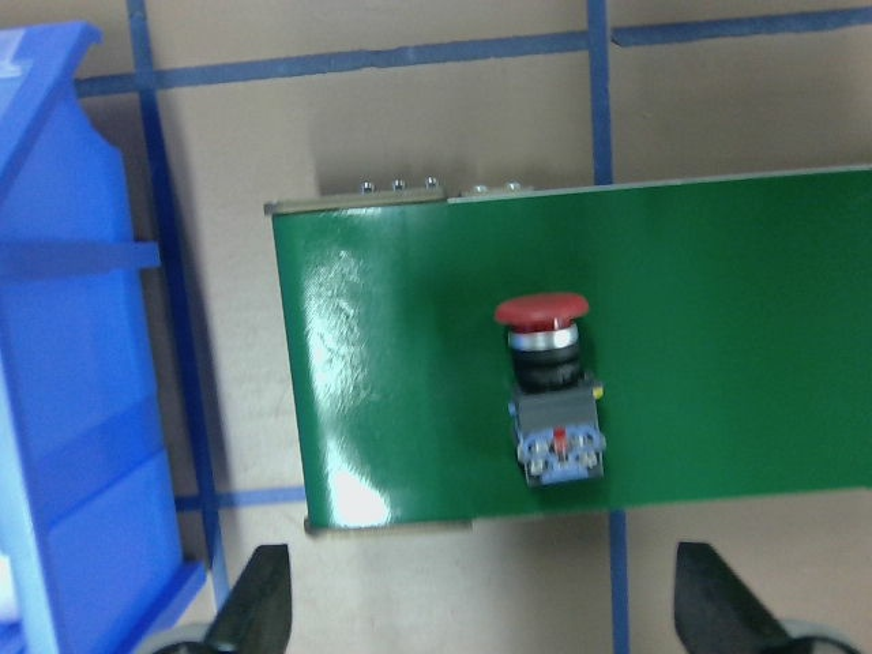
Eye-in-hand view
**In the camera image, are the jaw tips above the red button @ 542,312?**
No.

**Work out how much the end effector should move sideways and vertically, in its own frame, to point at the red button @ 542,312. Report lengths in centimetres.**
It's 3.1 cm to the right and 5.2 cm up.

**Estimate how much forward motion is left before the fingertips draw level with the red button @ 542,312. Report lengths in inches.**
4.6 in more.

